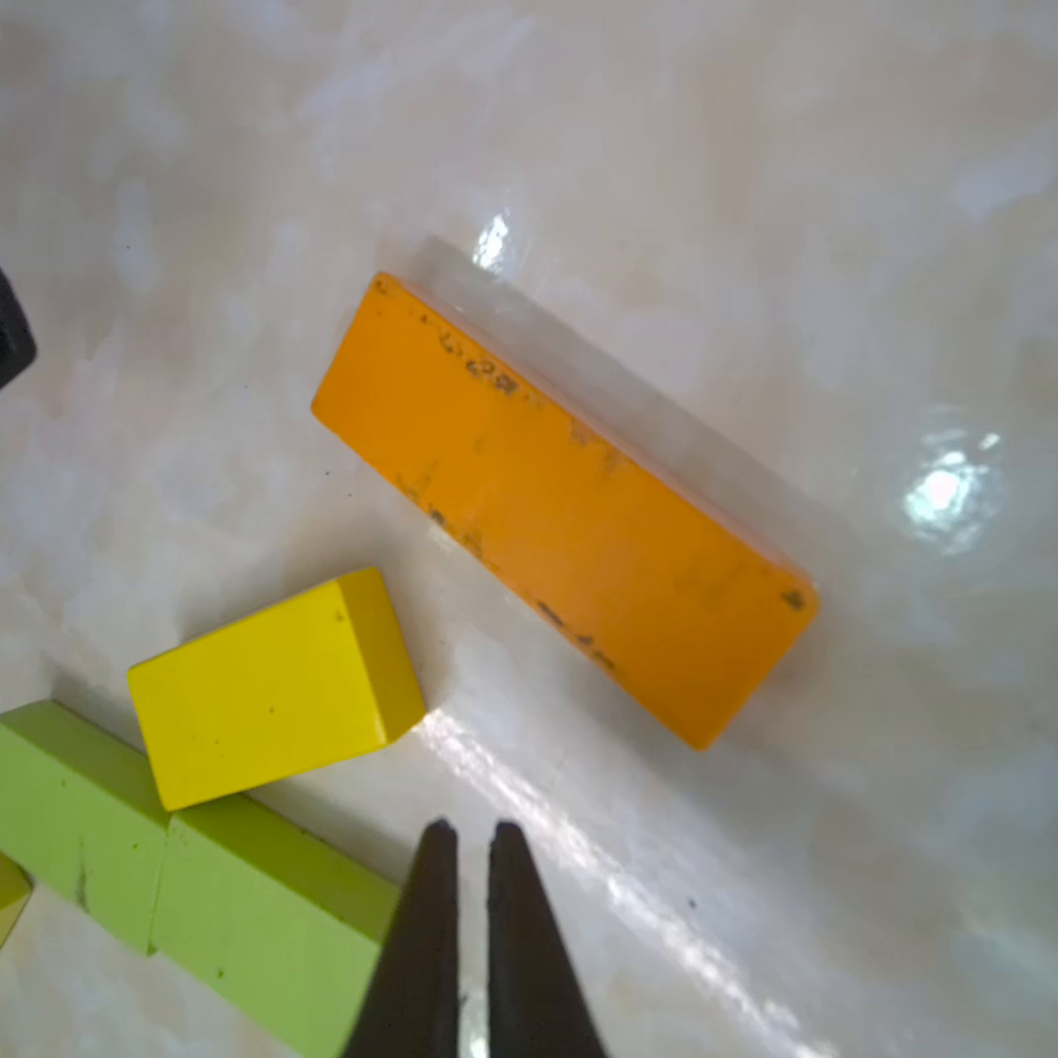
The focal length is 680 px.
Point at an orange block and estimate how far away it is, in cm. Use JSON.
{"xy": [683, 612], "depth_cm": 10.4}
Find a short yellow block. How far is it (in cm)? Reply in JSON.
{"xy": [291, 692], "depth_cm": 13.2}
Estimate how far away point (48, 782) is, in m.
0.16
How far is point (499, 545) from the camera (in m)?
0.12
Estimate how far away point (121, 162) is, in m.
0.17
